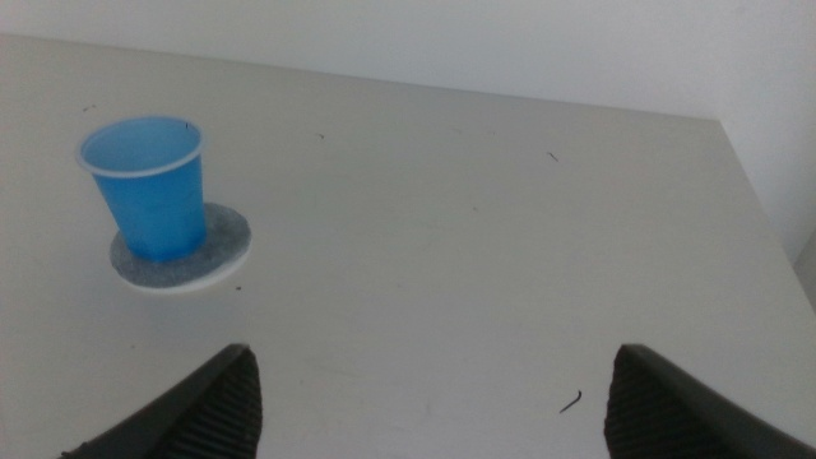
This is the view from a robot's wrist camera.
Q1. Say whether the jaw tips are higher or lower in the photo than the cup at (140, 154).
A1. Lower.

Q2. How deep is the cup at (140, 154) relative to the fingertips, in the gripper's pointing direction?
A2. 27.1 centimeters.

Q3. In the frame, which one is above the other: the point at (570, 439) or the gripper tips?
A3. The gripper tips.

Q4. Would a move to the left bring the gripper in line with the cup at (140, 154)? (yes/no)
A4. yes

